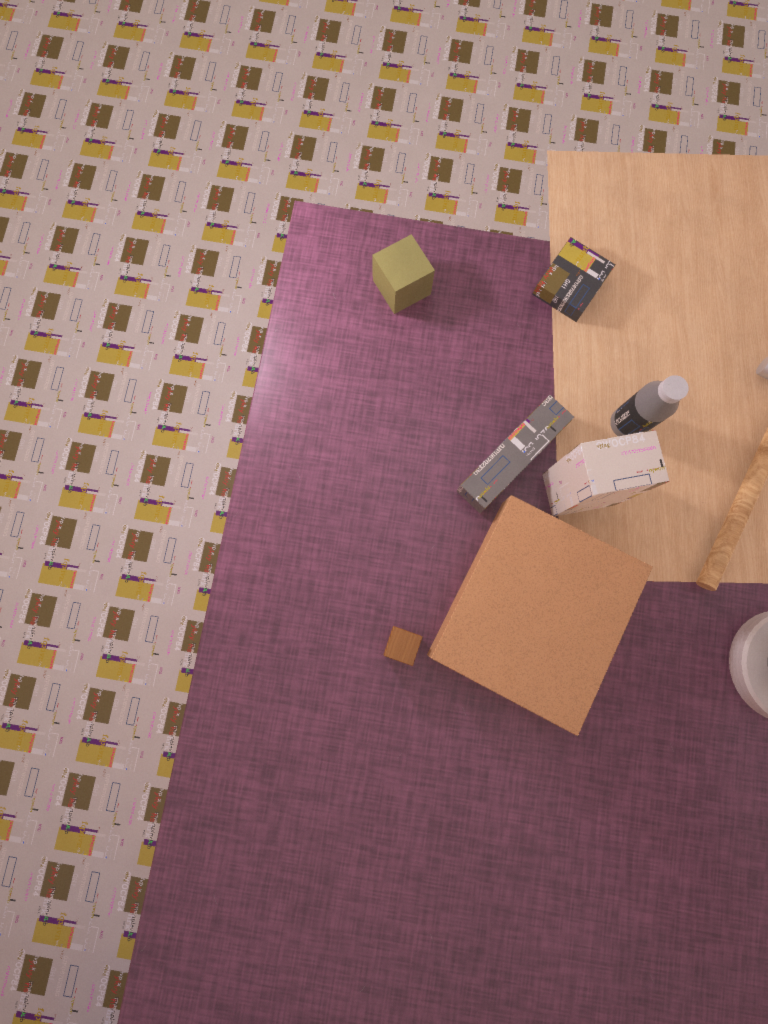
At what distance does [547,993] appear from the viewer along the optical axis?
708 mm

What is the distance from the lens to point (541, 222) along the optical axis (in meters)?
1.693

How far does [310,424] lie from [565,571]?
1.285 ft

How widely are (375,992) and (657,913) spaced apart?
0.356 m

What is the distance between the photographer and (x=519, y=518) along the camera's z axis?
74.2cm

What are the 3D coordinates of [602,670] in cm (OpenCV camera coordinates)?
(26.4, 19.2, 71.3)

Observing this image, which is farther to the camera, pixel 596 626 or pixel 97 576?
pixel 97 576

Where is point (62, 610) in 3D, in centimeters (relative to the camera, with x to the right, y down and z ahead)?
(-82.0, 25.1, 150.3)

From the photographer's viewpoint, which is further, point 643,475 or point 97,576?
point 97,576

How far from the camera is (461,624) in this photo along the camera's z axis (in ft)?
2.363

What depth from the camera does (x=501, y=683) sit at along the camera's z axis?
709 millimetres

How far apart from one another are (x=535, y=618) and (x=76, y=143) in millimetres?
1904

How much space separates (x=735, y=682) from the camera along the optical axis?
2.494 ft

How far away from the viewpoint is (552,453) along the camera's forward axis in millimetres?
817

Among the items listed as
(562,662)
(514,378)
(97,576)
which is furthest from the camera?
(97,576)

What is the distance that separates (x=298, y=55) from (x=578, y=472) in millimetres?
1789

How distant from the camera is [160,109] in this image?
1.741 metres

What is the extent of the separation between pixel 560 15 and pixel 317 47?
0.752 metres

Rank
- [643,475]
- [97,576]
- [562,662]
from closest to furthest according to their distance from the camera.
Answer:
[643,475], [562,662], [97,576]

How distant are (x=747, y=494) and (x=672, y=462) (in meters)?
0.101

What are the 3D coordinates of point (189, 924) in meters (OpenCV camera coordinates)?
(-0.237, 0.502, 0.717)

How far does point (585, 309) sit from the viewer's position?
33.50 inches
